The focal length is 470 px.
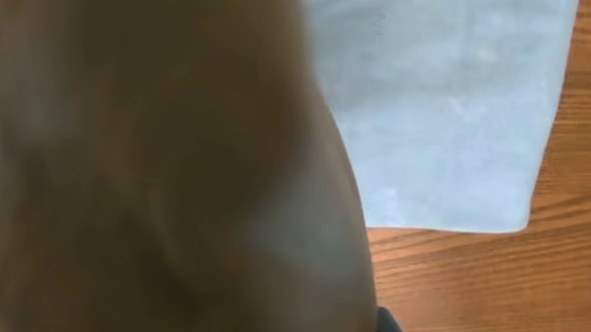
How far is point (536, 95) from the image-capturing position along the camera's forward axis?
25.8 cm

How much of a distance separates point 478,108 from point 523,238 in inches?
4.98

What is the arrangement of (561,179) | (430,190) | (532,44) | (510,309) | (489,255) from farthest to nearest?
(510,309), (489,255), (561,179), (430,190), (532,44)

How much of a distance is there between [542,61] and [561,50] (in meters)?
0.012

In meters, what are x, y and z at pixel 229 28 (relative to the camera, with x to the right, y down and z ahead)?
(-0.030, -0.063, 0.221)

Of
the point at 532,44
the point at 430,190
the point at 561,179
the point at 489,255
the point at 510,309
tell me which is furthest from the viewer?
the point at 510,309

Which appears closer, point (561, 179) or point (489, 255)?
point (561, 179)

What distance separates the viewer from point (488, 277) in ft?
1.142

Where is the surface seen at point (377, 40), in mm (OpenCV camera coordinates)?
(44, -66, 246)

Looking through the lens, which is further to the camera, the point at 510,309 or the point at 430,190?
the point at 510,309

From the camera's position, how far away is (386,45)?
0.247m

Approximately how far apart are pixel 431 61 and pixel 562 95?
0.096 m

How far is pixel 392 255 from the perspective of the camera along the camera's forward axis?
0.336 m

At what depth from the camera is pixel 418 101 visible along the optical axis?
257mm

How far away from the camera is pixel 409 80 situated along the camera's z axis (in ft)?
0.834

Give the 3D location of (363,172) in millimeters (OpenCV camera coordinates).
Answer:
(40, 4, 278)

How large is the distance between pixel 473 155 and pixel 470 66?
2.04 inches

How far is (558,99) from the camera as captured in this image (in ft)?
0.857

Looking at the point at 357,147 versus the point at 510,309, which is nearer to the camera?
the point at 357,147

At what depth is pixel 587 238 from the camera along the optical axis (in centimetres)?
33.1

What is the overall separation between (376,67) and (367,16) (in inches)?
1.06

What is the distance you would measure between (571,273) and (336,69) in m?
0.255

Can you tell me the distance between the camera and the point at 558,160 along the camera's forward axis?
0.299m
